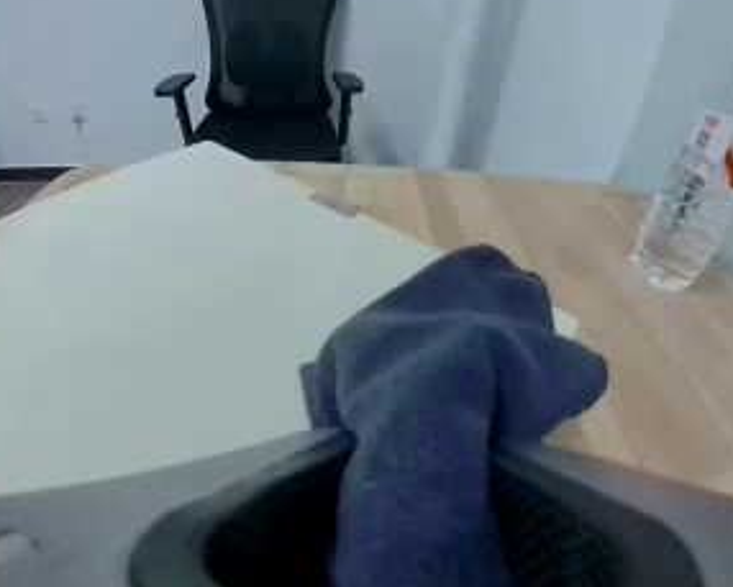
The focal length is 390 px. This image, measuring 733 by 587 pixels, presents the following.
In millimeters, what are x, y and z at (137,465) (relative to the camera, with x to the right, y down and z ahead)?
(-89, 67, 138)

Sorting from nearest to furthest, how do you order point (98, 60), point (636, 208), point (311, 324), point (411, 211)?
point (311, 324) < point (411, 211) < point (636, 208) < point (98, 60)

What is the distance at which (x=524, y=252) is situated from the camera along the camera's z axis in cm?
32.0

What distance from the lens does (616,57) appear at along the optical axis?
554 mm

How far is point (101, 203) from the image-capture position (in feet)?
0.776

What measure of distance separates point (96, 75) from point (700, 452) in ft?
7.194

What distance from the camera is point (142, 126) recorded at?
162.6 cm

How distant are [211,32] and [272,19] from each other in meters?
0.236

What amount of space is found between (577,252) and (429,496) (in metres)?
0.313

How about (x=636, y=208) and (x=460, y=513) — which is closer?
(x=460, y=513)

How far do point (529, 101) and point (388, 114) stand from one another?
754mm

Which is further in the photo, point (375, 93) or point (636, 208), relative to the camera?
point (375, 93)

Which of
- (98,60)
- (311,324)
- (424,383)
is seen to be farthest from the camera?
(98,60)

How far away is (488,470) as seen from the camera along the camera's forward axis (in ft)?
0.296

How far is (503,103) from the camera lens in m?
1.194

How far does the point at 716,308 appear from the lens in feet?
0.887

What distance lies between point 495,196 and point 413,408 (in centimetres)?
34.9

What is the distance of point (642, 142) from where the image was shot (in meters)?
0.548

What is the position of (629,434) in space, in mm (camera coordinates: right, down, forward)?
(148, 86, 191)

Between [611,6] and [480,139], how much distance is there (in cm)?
82.5

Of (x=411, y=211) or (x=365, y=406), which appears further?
(x=411, y=211)

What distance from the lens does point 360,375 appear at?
0.388ft

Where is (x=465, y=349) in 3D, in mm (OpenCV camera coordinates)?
(28, 16, 108)
